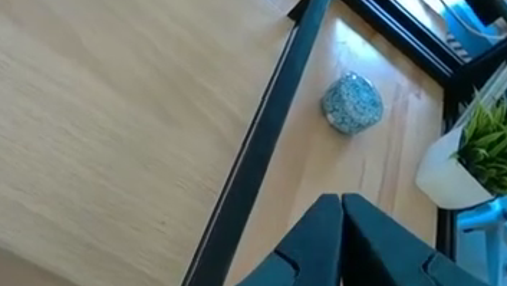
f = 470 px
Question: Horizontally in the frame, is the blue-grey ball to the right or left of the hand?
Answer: Right.

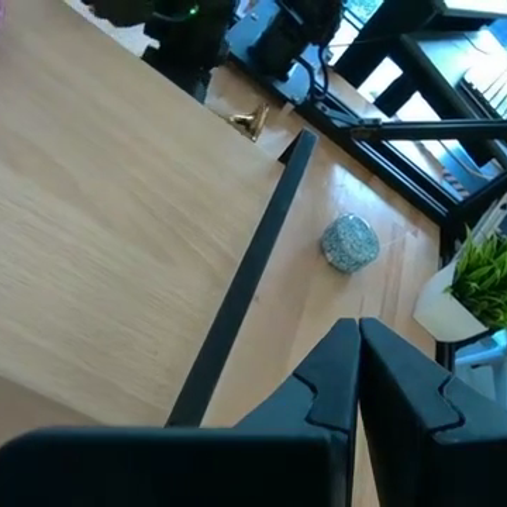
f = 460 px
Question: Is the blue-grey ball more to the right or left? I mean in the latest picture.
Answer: Right.

